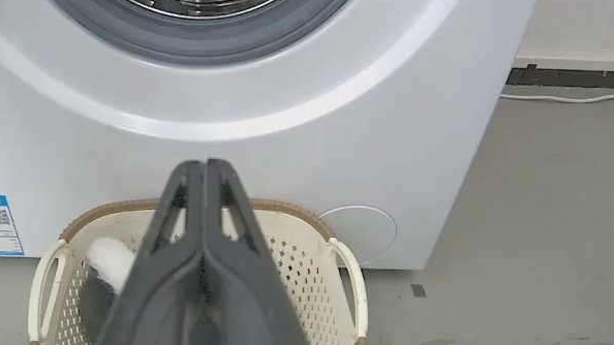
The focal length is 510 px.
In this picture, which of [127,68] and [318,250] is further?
[318,250]

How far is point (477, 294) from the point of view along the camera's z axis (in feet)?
2.358

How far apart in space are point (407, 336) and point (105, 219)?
390 mm

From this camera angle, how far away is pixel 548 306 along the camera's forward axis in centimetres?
72.2

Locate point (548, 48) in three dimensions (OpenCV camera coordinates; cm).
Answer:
(49.0, -25.9, 111.9)

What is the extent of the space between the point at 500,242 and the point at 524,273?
58 millimetres

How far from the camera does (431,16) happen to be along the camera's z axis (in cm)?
47.0

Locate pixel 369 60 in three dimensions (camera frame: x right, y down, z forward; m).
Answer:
(0.057, -0.108, 0.499)

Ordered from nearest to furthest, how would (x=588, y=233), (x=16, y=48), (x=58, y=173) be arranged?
(x=16, y=48) < (x=58, y=173) < (x=588, y=233)

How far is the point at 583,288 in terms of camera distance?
75.4 cm

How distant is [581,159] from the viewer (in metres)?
0.988

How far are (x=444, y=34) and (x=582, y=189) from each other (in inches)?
22.78

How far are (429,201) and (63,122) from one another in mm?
416

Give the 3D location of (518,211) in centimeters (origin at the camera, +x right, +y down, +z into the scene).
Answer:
(32.3, 6.0, 85.7)

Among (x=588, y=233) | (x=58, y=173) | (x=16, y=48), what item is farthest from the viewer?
(x=588, y=233)

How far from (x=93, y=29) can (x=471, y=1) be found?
0.342 m

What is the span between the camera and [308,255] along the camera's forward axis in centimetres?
57.6

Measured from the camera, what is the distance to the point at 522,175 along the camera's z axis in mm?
935

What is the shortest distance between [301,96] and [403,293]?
0.328 m

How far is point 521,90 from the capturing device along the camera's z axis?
45.41 inches

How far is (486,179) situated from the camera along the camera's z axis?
35.94 inches

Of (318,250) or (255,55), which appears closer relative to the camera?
(255,55)

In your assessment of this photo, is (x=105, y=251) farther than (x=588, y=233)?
No
